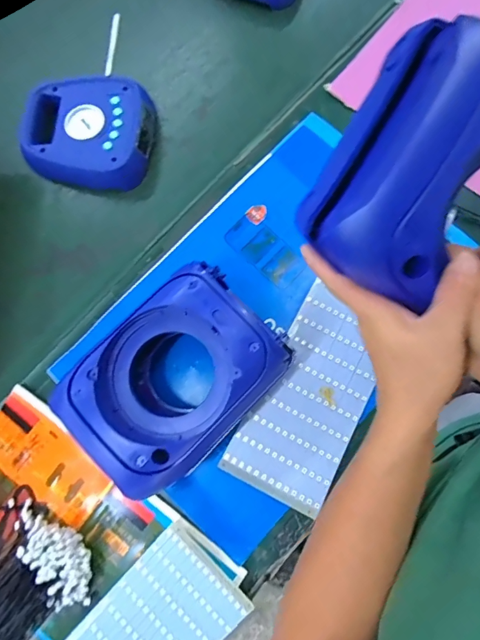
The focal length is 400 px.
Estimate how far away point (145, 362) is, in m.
0.420
